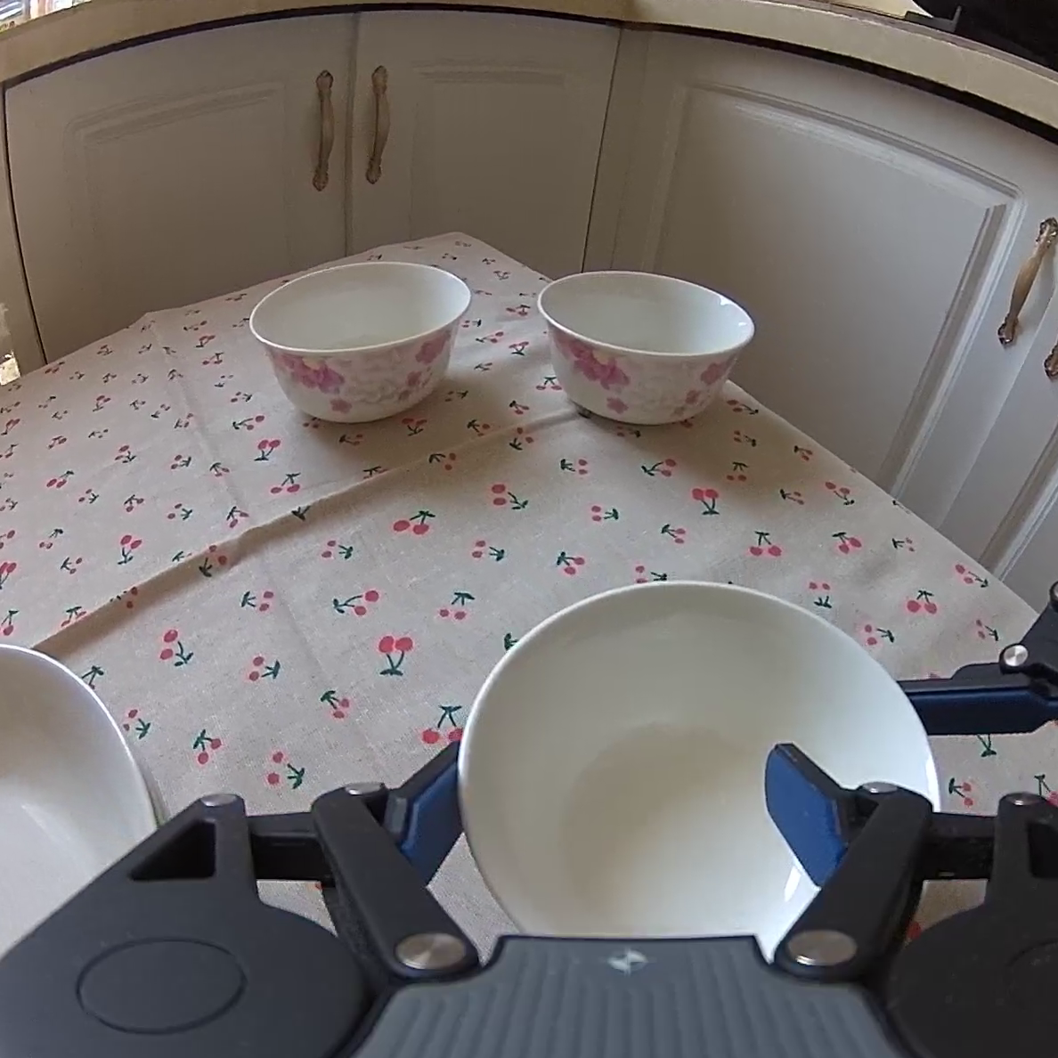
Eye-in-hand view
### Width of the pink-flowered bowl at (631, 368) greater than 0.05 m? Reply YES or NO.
YES

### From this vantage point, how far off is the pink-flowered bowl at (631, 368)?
27.9 cm

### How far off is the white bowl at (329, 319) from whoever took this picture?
30.7 cm

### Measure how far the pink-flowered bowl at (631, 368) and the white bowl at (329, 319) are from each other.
17.1 cm

